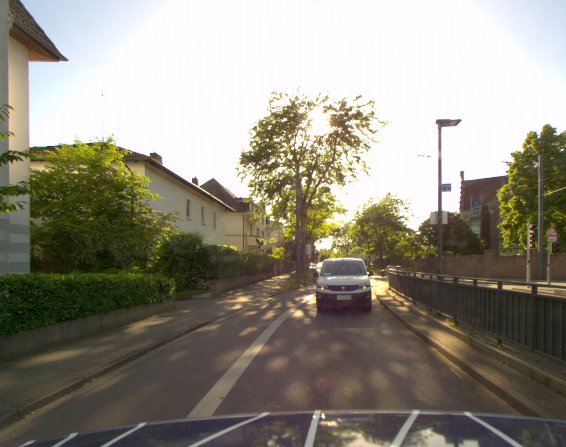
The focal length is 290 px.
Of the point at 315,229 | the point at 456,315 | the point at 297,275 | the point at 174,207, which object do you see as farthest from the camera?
the point at 315,229

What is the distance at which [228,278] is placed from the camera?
15.4 m

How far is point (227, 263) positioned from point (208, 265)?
1.22m

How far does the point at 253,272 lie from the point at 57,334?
15298mm

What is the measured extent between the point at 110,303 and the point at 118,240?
27.2 ft

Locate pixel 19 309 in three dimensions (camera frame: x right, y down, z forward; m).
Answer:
(-4.18, 1.42, 5.11)

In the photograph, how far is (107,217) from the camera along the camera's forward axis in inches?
586

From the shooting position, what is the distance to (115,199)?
15.5m

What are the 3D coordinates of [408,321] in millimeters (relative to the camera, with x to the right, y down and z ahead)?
(3229, 2496, 6833)

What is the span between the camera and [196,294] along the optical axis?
13.1 m

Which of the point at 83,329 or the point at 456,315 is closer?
the point at 456,315

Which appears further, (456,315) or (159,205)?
(159,205)

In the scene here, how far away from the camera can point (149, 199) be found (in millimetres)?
15965

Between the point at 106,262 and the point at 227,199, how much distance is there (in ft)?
89.6

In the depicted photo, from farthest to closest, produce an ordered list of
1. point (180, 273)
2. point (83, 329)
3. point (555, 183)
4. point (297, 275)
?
point (555, 183)
point (297, 275)
point (180, 273)
point (83, 329)

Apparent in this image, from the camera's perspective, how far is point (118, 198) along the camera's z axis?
49.6ft

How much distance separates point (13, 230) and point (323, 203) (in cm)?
2802

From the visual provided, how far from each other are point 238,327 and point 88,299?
133 inches

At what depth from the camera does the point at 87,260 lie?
13.6 metres

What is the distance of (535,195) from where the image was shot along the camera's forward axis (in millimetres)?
26722

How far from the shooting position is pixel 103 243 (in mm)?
14815

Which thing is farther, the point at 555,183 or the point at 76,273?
the point at 555,183

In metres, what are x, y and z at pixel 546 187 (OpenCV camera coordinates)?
(25.99, -3.65, 26.39)
